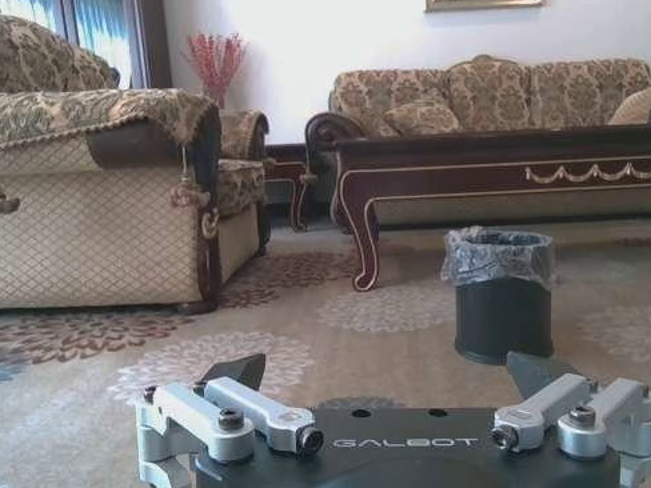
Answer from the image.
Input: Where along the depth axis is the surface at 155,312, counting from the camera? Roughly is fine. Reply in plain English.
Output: It's 1.7m away.
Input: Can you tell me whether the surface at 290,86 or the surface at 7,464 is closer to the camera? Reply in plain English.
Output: Closer: the surface at 7,464
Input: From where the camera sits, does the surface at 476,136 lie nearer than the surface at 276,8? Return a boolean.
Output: true
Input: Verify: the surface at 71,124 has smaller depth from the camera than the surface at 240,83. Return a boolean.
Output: true
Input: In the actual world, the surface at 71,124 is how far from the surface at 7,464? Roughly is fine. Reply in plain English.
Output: It comes to 0.8m.
